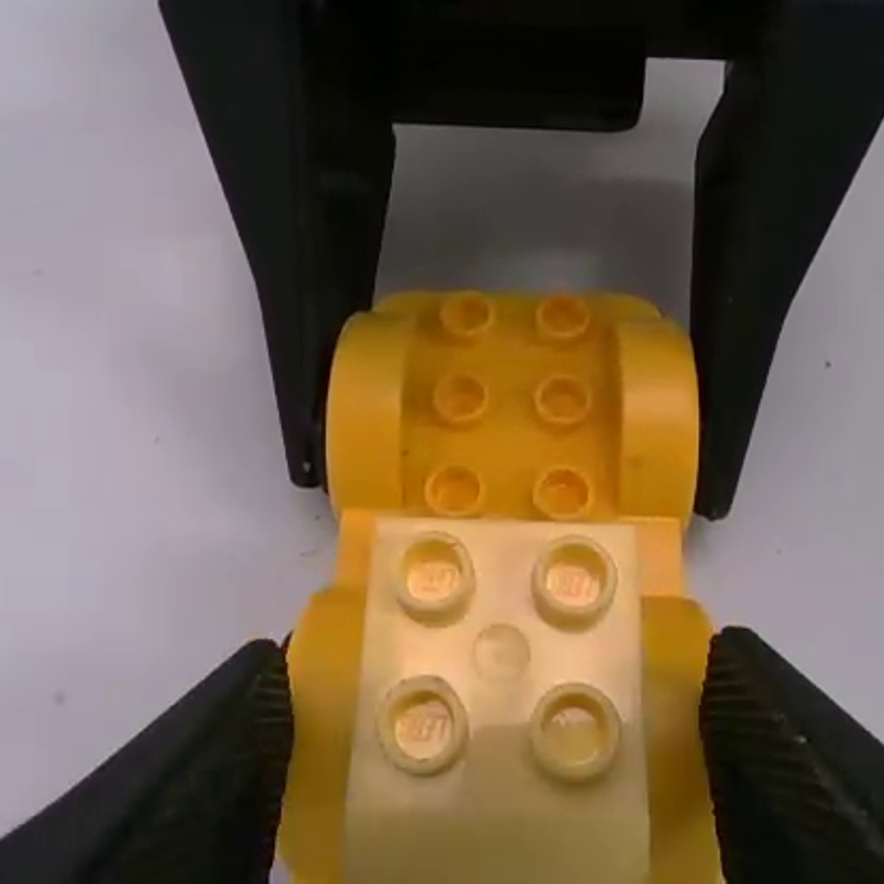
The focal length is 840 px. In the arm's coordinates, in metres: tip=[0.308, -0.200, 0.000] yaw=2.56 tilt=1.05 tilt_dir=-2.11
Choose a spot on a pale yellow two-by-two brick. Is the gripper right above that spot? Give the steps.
Pale yellow two-by-two brick: pixel (499, 759)
Spot straight below the gripper: (499, 682)
Offset right in the picture ≈ 0.001 m
Offset up in the picture ≈ -0.008 m
Picture right, in the arm's axes = (cos(yaw), sin(yaw)) = (cos(2.56), sin(2.56)) = (-0.836, 0.549)
Picture up, in the arm's axes = (-sin(yaw), cos(yaw)) = (-0.549, -0.836)
Move = offset right * picture right + offset up * picture up = 0.001 * (-0.836, 0.549) + (-0.008) * (-0.549, -0.836) = (0.004, 0.007) m
Target = tip + move = (0.308, -0.200) + (0.004, 0.007) = (0.312, -0.193) m
Length of the move = sqrt(0.004^2 + 0.007^2) = 0.008 m
Lined up (within 0.02 m)? 0.008 < 0.02, so yes
